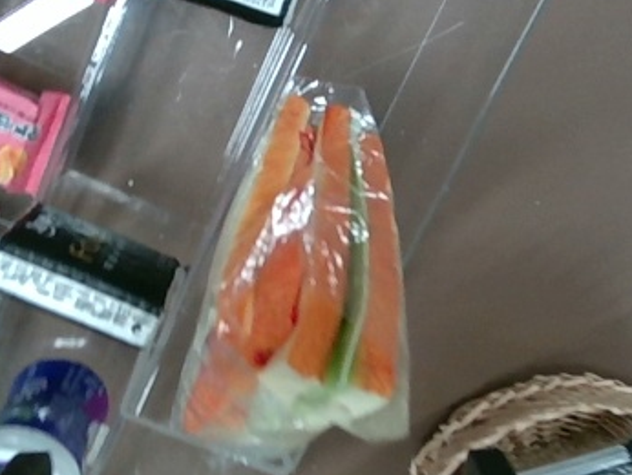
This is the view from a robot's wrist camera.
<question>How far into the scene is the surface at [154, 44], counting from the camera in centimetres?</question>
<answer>I'd say 39.8 cm.</answer>
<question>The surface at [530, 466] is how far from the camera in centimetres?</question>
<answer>Looks like 43.9 cm.</answer>
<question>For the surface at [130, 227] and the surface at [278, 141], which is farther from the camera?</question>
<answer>Farther: the surface at [130, 227]</answer>
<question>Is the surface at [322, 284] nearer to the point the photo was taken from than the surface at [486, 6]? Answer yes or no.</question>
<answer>yes</answer>
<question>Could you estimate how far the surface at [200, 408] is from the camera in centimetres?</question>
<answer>Around 25.1 cm.</answer>
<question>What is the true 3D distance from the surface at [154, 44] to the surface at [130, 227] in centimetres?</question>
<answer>11.2 cm</answer>
